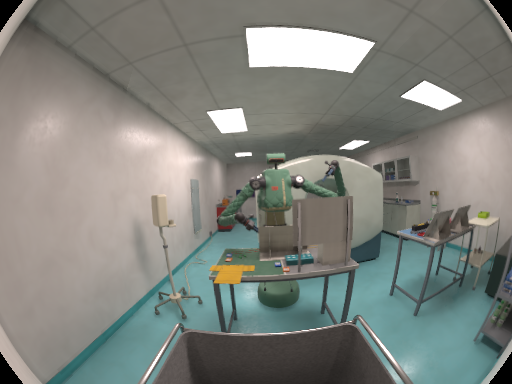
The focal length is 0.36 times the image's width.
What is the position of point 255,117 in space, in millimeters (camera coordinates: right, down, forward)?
(-9, -1338, 3080)

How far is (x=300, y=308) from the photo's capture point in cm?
177.3

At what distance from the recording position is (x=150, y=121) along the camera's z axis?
7.316ft

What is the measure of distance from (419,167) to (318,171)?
3163 mm

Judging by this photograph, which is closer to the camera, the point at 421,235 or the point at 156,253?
the point at 421,235

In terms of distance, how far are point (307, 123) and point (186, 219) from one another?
124.82 inches

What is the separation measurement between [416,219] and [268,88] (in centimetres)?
445.2

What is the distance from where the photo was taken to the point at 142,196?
2.092 metres

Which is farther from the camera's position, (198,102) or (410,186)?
(410,186)

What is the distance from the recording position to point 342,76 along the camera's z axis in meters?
1.685

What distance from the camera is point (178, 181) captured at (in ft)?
10.719

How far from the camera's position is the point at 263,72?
171.8 cm

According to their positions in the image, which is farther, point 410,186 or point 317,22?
point 410,186

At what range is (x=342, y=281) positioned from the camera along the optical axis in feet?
7.348

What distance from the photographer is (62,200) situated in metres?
0.855

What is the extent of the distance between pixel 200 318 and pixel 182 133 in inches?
130.73

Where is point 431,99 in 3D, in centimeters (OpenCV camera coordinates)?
(272.2, -143.5, 160.1)

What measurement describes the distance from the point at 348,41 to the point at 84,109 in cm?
247.0

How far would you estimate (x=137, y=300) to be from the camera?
1.625 m

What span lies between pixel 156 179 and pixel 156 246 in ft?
3.295

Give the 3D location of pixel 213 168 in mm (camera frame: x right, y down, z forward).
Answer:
(-1434, -793, 5988)

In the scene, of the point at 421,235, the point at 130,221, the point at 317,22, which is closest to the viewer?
the point at 317,22

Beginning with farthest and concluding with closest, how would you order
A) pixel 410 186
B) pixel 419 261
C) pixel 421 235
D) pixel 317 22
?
pixel 410 186
pixel 419 261
pixel 421 235
pixel 317 22
